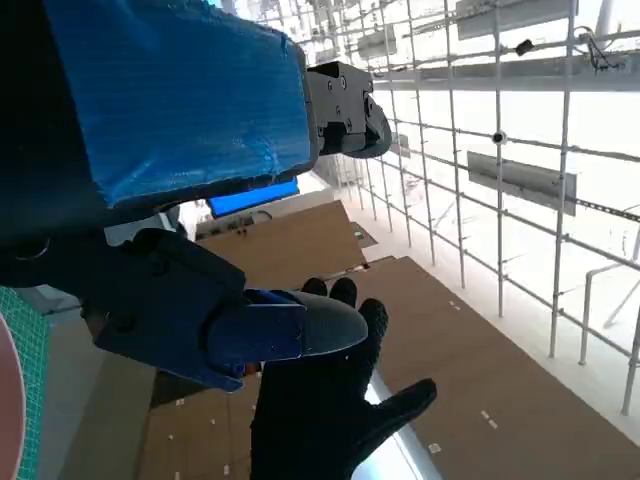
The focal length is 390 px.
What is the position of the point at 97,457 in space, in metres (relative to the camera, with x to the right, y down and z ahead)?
(-1.136, 1.104, 1.993)

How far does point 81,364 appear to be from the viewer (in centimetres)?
211.9

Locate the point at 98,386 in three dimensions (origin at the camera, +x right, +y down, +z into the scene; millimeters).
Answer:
(-1266, 828, 2235)

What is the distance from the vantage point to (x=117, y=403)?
2394mm

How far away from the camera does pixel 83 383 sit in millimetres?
2076

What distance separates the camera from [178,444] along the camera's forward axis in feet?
8.094

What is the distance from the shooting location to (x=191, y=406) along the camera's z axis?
2743 mm

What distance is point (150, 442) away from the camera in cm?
251.7

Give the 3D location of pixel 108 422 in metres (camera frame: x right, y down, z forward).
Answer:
(-1.198, 1.026, 2.213)

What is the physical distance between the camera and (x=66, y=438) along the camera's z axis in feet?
5.870

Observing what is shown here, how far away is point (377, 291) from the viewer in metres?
3.443

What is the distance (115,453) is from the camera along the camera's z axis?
218.5cm
